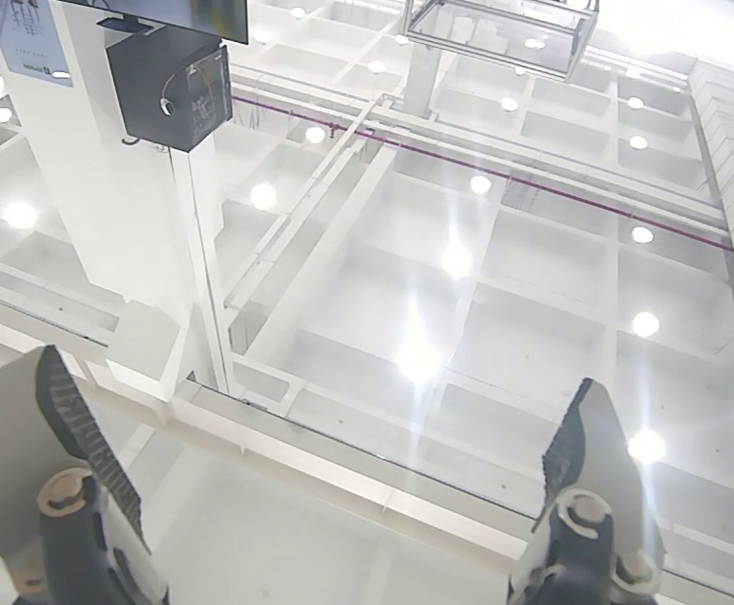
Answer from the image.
Operator: How far does the spot at pixel (188, 530) sit from the spot at pixel (270, 578)? Report lengths in feet. A rough figure will do.
Robot: Roughly 2 ft.
Operator: Depth of the spot at pixel (188, 530) minus depth of the spot at pixel (161, 359)? Report lengths in feet. A rough figure will do.
Robot: Roughly 2 ft.
Operator: In this picture, how far from the camera is the spot at pixel (174, 65)? Report lengths in feet. A rough figure will do.
Robot: Roughly 5 ft.
Operator: Work out how far the spot at pixel (406, 560) is from the camera's viewpoint. Report lengths in feet. A rough figure will do.
Robot: Roughly 10 ft.
Operator: The spot at pixel (174, 65) and the spot at pixel (406, 560): distance? Report lengths in feet. A rough figure will do.
Robot: Roughly 10 ft.
Operator: What is the distance between the camera and the spot at pixel (207, 487)? Report lengths in feet. A rough figure will do.
Robot: Roughly 10 ft.
Operator: i need the depth for the spot at pixel (270, 578)
Report lengths in feet. A rough figure will do.
Robot: Roughly 9 ft.
